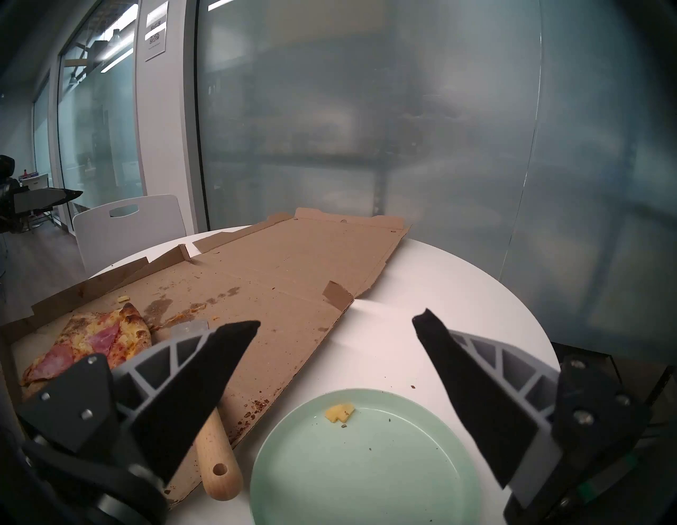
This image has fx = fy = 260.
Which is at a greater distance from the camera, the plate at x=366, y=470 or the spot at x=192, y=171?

The spot at x=192, y=171 is farther.

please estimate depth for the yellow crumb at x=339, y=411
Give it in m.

Looks like 0.250m.

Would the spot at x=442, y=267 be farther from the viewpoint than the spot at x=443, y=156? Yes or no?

no

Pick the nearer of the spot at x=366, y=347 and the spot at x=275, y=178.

Going with the spot at x=366, y=347.

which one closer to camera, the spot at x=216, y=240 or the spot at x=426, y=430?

Going with the spot at x=426, y=430.

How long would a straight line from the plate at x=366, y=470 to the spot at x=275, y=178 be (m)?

About 1.061m, straight-line.

